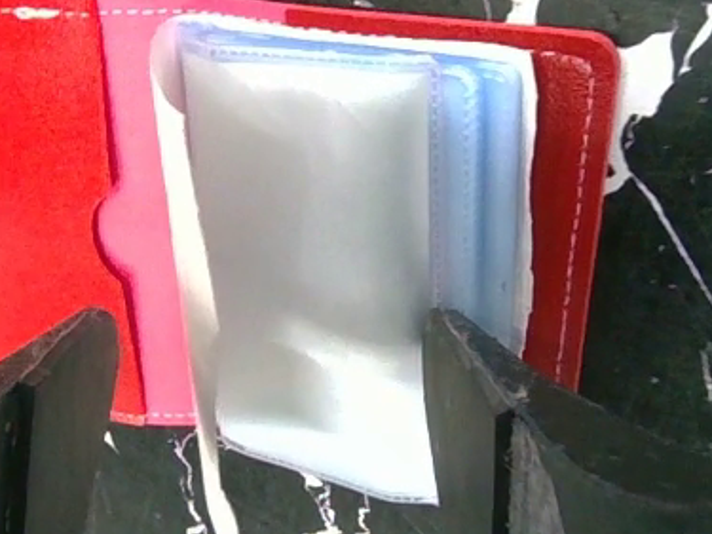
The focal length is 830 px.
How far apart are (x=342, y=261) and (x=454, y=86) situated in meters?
0.037

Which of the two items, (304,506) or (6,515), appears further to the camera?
(304,506)

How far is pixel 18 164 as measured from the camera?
176 mm

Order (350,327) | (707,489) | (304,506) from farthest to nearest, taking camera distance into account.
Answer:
(304,506) > (350,327) > (707,489)

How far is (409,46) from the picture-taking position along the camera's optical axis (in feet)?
0.435

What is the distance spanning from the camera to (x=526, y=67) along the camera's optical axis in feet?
0.420

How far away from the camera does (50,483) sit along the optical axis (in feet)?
0.353

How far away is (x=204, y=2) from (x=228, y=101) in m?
0.027

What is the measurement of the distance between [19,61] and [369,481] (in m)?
0.112

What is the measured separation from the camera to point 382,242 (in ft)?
0.464

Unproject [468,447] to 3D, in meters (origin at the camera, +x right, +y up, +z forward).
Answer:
(0.014, -0.024, 0.110)

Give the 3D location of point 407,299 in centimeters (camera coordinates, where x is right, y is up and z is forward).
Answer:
(0.9, -0.5, 14.5)

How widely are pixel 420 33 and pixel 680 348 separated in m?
0.070

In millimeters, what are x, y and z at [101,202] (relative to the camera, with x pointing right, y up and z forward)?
(-55, 14, 174)

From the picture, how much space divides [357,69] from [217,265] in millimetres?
49

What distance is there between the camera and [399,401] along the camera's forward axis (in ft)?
0.513

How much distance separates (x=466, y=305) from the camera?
14.4cm

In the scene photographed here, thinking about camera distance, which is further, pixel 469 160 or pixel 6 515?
pixel 469 160

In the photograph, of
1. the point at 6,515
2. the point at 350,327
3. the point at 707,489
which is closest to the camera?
the point at 707,489

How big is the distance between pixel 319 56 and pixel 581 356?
72mm

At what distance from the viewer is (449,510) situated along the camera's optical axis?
0.416 ft

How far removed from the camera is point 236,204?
14.9cm

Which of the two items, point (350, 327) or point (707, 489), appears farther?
point (350, 327)
